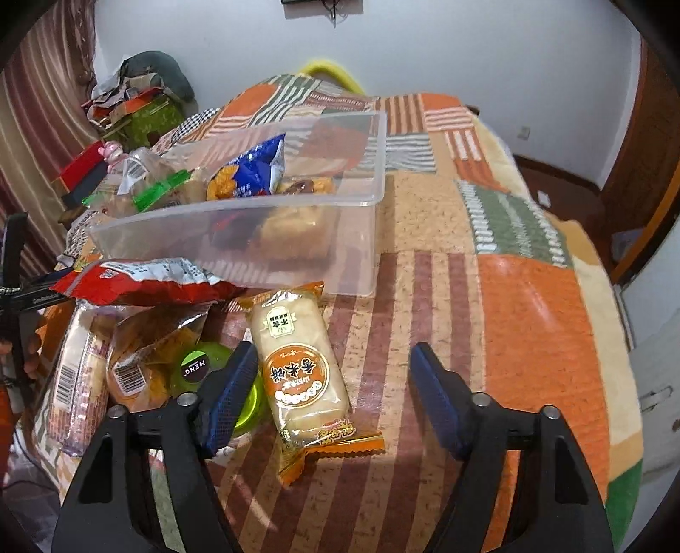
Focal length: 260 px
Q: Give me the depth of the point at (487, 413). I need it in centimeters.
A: 6.2 centimetres
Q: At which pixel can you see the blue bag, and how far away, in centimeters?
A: (254, 170), 17.8 centimetres
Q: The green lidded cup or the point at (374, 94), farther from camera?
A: the point at (374, 94)
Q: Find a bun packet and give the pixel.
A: (136, 374)
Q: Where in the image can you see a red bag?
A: (140, 284)
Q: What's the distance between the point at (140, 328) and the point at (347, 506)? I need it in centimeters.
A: 13.8 centimetres
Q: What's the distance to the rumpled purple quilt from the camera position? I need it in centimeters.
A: not in the image
